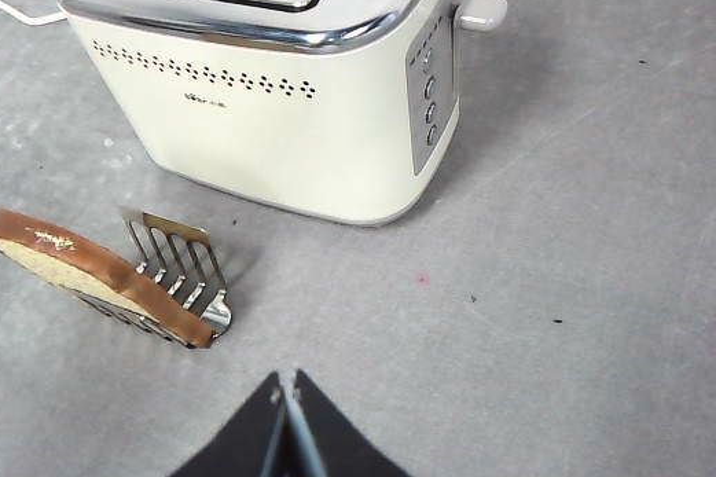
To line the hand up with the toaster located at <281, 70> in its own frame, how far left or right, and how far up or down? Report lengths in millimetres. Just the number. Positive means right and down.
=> -4, -49
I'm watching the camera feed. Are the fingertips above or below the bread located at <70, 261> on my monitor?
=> below
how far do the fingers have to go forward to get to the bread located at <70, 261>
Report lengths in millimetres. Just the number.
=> 206
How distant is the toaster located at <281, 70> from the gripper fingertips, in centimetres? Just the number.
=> 26.6
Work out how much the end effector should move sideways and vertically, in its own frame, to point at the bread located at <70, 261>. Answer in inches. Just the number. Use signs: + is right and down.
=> -4.6, 1.8
